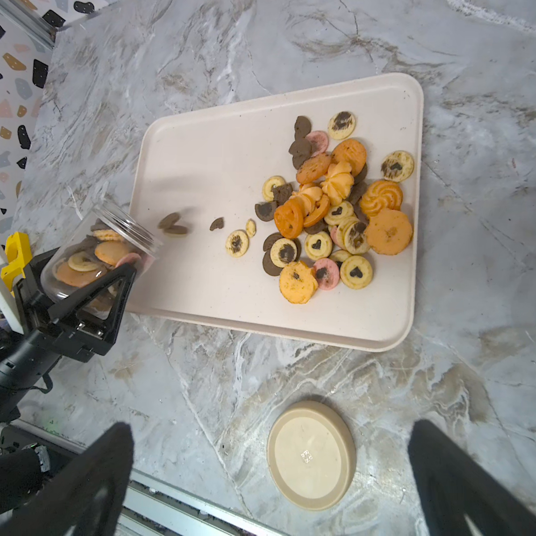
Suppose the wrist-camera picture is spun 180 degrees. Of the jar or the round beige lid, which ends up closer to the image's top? the round beige lid
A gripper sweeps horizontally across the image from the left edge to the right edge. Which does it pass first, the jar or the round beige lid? the jar
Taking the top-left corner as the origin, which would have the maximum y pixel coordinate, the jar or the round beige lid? the round beige lid
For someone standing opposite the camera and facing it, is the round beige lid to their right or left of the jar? left
